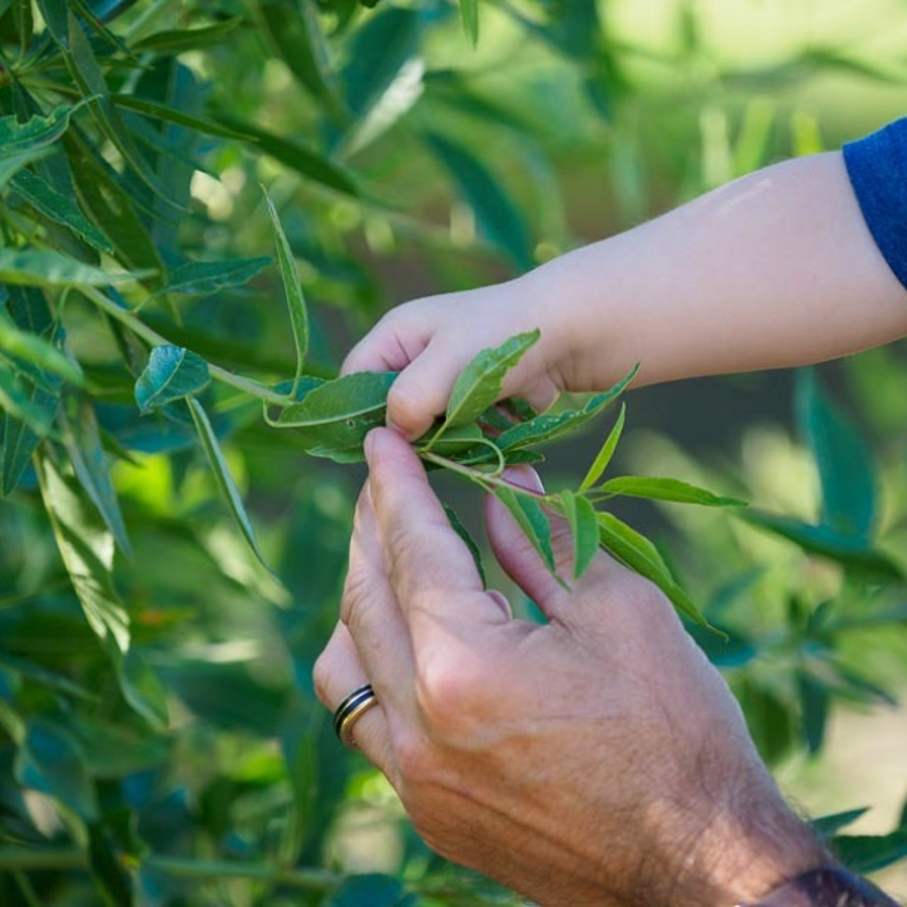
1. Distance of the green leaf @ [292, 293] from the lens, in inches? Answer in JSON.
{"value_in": 27.3}
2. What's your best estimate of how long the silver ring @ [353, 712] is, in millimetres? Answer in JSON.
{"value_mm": 21}
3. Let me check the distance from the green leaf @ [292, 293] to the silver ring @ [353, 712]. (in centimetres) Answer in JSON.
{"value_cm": 16.0}
